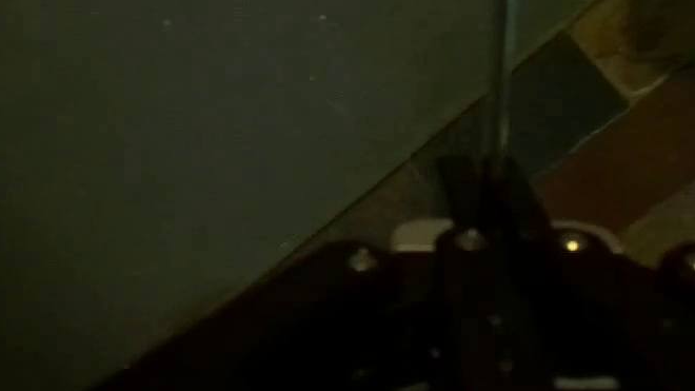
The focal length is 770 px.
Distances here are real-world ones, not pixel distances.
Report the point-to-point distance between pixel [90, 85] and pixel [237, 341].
~34 cm
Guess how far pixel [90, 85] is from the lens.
~41 cm
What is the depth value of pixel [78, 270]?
~45 cm
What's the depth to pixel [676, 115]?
~37 cm
